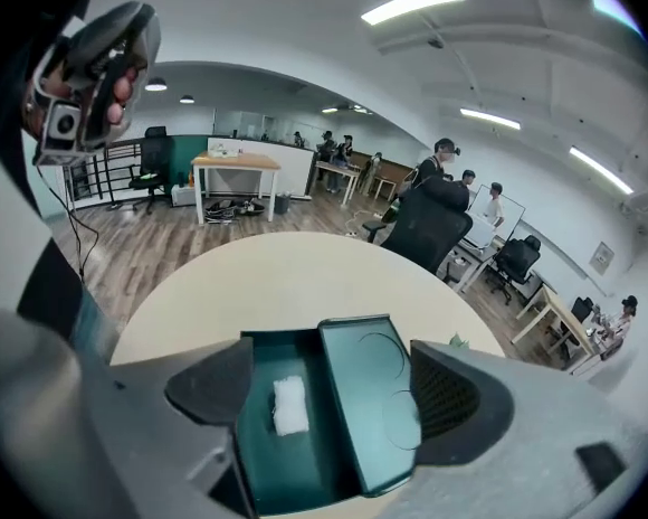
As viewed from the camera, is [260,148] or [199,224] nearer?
[199,224]

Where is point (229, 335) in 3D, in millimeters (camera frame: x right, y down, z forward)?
(-176, 140, 275)

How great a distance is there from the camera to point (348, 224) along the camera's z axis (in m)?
3.038

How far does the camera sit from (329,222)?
2.888 m

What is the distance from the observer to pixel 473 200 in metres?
3.292

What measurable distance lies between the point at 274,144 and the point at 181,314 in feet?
10.410

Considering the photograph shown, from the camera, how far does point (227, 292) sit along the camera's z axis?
1.139ft

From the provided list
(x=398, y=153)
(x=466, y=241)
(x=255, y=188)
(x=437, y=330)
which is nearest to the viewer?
(x=437, y=330)

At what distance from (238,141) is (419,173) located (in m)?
2.701

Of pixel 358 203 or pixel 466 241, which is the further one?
pixel 358 203

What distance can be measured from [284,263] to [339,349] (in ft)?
1.012

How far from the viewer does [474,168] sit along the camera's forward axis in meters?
3.067

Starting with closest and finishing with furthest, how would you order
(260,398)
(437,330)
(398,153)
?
(260,398) < (437,330) < (398,153)

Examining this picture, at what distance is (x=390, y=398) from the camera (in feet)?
0.610

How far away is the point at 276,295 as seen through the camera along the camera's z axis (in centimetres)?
38.2

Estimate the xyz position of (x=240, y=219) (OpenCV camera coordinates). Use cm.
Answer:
(-115.2, -54.9, 217.0)

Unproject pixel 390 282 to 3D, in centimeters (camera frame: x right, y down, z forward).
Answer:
(22.2, 7.7, 53.6)

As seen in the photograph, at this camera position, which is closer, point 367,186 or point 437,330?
point 437,330

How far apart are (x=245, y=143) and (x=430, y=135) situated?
478.4 cm

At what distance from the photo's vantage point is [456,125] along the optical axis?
3.089m

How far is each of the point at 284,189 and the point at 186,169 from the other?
5.964ft

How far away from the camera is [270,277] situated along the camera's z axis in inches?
16.63

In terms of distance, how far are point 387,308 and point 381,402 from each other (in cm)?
28.0
